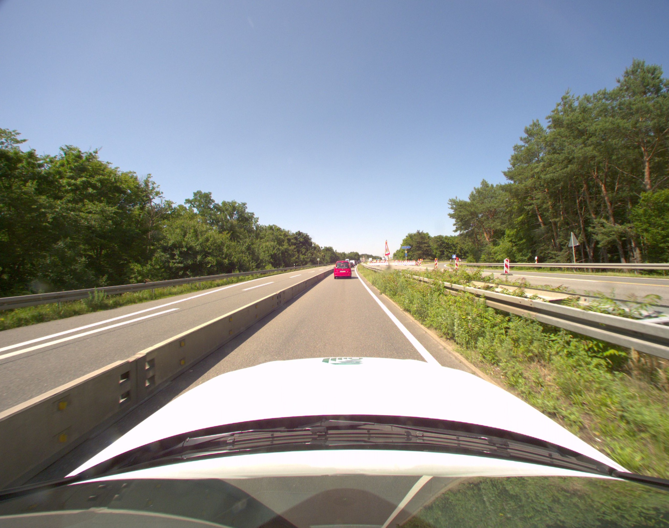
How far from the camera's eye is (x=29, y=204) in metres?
14.7

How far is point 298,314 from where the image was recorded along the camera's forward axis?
725cm

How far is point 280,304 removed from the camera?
29.2 ft

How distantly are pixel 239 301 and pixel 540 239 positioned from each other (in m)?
34.7

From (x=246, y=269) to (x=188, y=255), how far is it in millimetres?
7383

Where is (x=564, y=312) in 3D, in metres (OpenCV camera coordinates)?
(2.79, 0.61, 3.09)

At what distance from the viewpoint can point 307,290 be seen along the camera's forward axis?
13.9m

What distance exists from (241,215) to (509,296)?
62.3 meters

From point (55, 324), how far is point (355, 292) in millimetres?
10168

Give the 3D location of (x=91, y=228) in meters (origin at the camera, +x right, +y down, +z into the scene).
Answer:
(-19.03, -2.59, 19.24)

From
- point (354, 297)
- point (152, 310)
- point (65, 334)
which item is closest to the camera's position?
point (65, 334)

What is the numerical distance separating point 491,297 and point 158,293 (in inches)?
542

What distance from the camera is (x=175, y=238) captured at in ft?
69.9

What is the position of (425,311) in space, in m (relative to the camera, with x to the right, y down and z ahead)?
(2.02, 1.13, 5.89)

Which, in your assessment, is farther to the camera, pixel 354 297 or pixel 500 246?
pixel 500 246

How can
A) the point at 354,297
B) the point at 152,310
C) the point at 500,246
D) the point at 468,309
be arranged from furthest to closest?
1. the point at 500,246
2. the point at 354,297
3. the point at 152,310
4. the point at 468,309

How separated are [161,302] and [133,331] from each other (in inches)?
204

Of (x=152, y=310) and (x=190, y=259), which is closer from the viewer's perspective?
(x=152, y=310)

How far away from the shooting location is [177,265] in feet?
68.1

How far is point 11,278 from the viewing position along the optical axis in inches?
683

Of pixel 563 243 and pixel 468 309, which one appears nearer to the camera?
pixel 468 309

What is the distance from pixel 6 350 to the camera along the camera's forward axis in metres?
4.57

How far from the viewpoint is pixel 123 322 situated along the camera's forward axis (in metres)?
6.71
